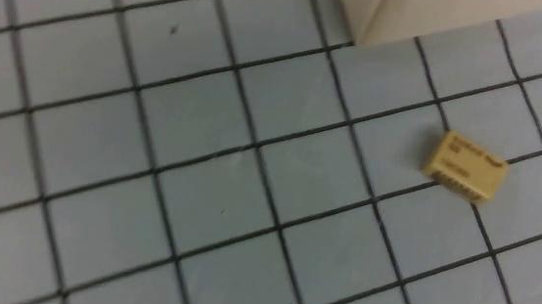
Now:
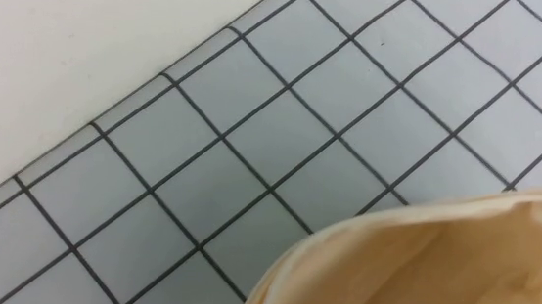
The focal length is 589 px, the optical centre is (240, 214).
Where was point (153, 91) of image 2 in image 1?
out of view
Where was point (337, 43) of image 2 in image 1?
out of view
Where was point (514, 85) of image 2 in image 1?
out of view
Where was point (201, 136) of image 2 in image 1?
out of view
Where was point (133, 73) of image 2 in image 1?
out of view
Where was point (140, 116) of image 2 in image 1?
out of view
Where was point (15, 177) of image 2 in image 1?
out of view
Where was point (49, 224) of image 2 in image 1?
out of view
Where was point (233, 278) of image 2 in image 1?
out of view
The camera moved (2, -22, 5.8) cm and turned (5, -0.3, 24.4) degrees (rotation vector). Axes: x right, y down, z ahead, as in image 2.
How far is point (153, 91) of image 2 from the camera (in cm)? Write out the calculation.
Same point in image 1: out of view, so can't triangulate
Depth ≈ 36.6 cm
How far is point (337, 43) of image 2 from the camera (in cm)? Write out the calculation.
Same point in image 1: out of view, so can't triangulate
Depth ≈ 39.6 cm
